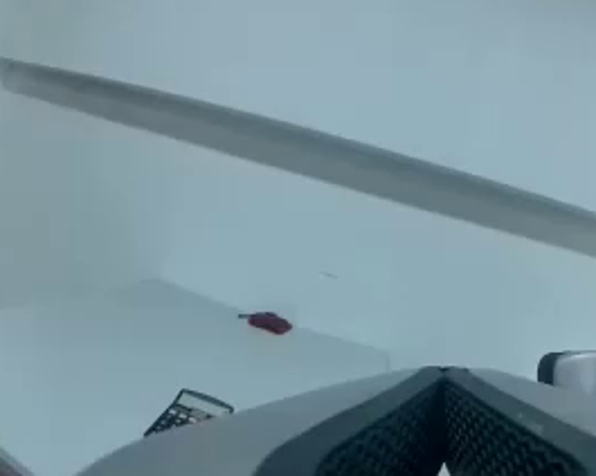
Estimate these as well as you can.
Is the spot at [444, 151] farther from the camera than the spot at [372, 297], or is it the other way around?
The spot at [372, 297].

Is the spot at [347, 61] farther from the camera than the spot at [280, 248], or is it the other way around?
The spot at [280, 248].

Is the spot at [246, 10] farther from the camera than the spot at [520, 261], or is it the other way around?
The spot at [246, 10].

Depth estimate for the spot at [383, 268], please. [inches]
Around 41.3 inches.

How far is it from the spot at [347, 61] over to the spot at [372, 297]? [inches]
Around 29.7 inches.

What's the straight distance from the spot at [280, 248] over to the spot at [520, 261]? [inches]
Around 30.7 inches.

